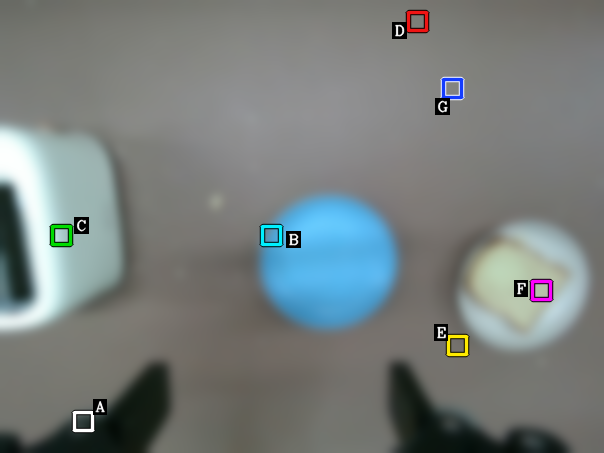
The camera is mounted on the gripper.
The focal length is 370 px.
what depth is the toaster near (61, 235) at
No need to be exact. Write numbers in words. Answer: Forty centimetres.
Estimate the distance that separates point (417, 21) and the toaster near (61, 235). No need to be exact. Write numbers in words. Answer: Fifty-three centimetres.
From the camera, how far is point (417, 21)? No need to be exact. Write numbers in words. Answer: Fifty-two centimetres.
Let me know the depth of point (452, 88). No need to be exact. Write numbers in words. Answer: Fifty-three centimetres.
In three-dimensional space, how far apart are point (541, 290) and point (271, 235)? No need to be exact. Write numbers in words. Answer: Forty-two centimetres.
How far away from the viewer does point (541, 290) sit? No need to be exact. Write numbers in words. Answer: Fifty-six centimetres.
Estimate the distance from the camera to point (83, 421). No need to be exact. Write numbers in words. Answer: Ten centimetres.
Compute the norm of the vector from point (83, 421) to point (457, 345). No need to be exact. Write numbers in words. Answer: Fifty-nine centimetres.
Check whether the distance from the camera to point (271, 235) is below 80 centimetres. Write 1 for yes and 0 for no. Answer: 1
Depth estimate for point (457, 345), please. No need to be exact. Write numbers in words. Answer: Fifty-nine centimetres.
